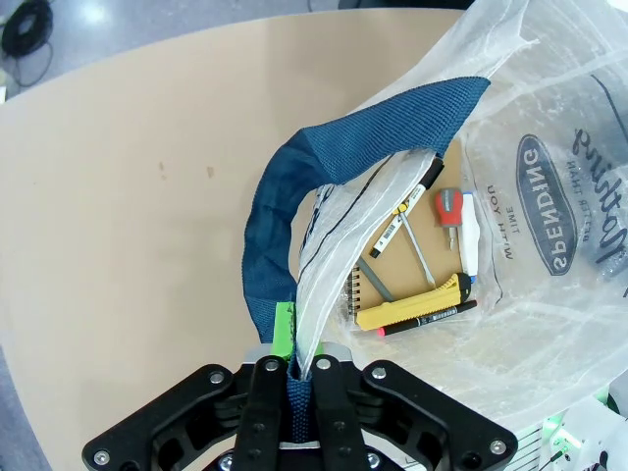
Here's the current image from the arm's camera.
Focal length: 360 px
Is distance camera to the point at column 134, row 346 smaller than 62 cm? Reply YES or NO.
YES
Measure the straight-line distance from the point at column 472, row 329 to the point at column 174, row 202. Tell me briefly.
Just about 36.3 cm.
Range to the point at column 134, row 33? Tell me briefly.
98.9 cm.
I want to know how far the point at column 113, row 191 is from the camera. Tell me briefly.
Estimated at 37.2 cm.
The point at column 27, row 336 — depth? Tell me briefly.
Looks like 35.6 cm.
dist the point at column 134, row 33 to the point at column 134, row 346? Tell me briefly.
Around 113.1 cm, point to point.
